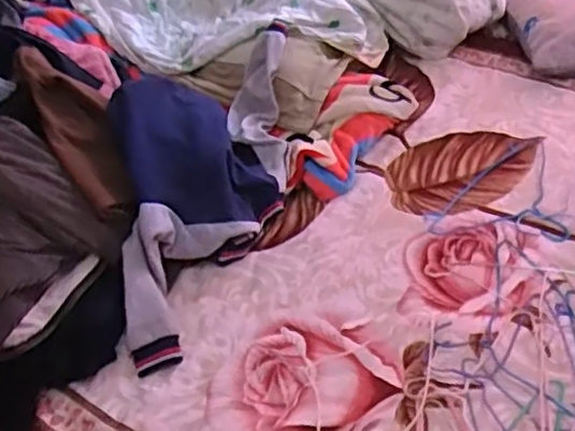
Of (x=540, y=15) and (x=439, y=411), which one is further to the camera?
(x=540, y=15)

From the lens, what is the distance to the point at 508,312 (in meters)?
1.204

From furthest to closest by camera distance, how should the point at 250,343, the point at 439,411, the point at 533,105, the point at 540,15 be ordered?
1. the point at 540,15
2. the point at 533,105
3. the point at 250,343
4. the point at 439,411

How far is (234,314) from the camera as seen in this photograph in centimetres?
127.2

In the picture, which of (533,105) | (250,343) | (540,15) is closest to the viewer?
(250,343)

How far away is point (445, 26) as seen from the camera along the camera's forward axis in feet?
5.745

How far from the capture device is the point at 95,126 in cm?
138.4

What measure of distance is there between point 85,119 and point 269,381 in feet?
2.012

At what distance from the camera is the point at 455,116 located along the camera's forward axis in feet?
5.253

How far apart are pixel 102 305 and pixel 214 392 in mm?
256

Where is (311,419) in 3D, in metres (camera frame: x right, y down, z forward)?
(0.038, 0.313, 1.099)

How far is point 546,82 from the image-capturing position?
171.7 centimetres

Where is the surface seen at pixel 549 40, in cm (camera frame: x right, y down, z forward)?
(66.2, -44.3, 170.0)

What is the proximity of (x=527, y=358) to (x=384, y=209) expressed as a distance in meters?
0.433

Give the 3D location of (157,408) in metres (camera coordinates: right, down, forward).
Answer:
(-0.203, 0.305, 1.157)

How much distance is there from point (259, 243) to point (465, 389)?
1.585ft

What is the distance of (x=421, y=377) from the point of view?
112.6cm

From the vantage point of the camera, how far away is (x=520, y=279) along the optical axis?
4.119ft

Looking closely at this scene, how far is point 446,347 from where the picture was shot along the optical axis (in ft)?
3.804

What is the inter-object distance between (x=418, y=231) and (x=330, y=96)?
0.406 m

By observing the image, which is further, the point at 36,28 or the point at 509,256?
the point at 36,28

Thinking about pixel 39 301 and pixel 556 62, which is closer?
pixel 39 301

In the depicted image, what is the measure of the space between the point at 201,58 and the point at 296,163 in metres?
0.431
